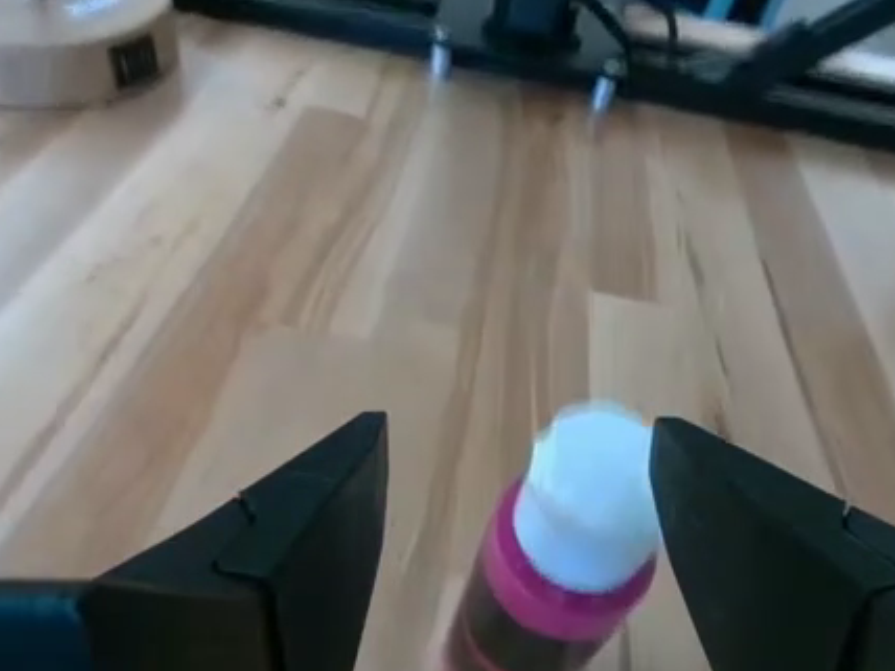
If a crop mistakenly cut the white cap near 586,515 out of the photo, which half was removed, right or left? Right
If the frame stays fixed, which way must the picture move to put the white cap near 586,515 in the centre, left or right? Left
